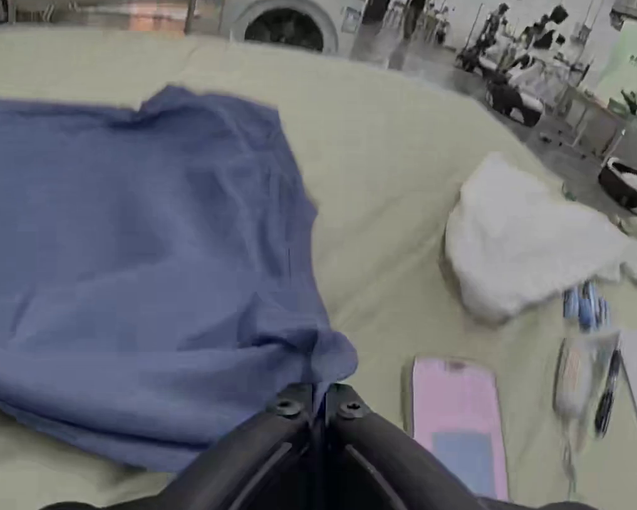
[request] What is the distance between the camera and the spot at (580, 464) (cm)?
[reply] 21.7 centimetres
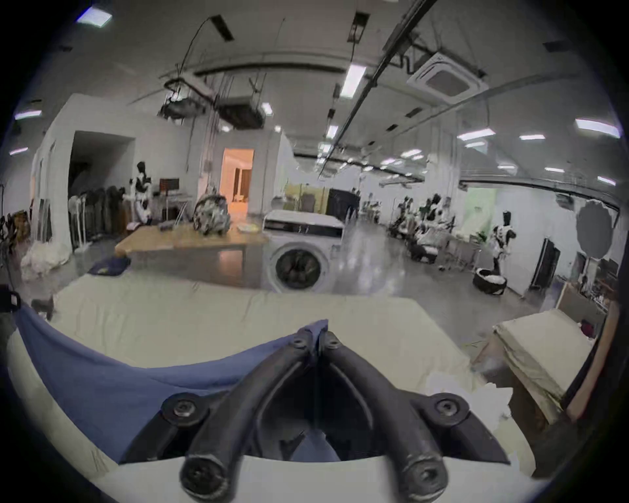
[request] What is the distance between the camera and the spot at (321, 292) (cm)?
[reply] 147.6 centimetres
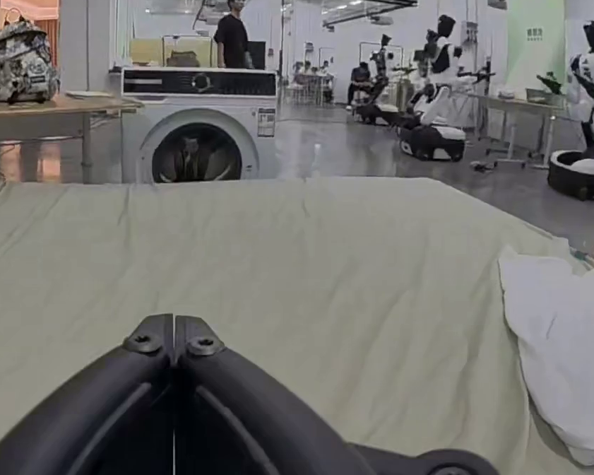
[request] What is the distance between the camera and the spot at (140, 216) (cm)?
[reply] 72.0 centimetres
